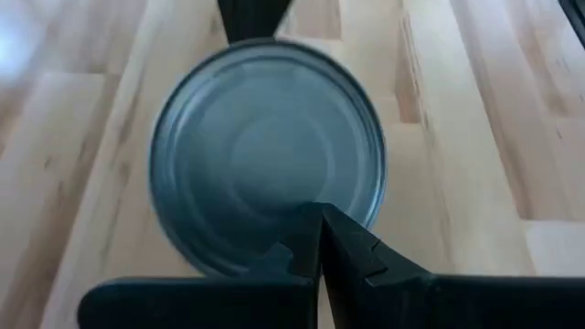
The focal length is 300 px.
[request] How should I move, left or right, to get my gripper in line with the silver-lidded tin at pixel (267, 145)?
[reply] Left
